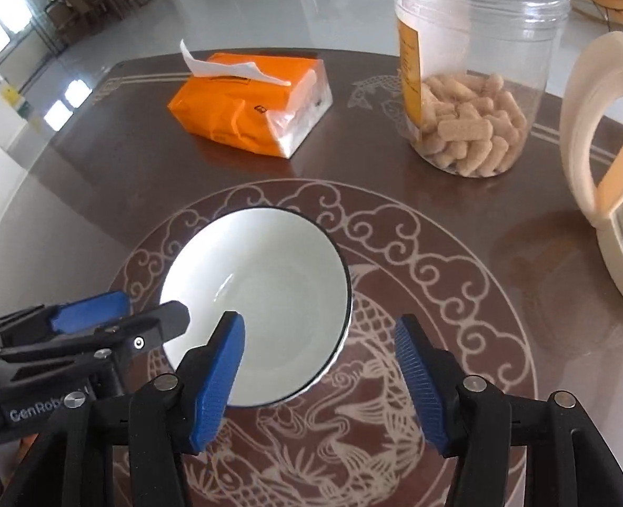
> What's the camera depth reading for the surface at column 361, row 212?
About 0.236 m from the camera.
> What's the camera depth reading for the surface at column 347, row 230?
About 0.233 m from the camera.
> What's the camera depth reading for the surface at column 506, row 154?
About 0.203 m from the camera.
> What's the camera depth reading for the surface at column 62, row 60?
About 2.890 m from the camera.
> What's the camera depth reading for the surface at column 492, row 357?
About 0.173 m from the camera.
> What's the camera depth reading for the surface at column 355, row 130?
About 0.270 m from the camera.
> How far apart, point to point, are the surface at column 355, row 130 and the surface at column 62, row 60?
Straight line: 5.041 m.
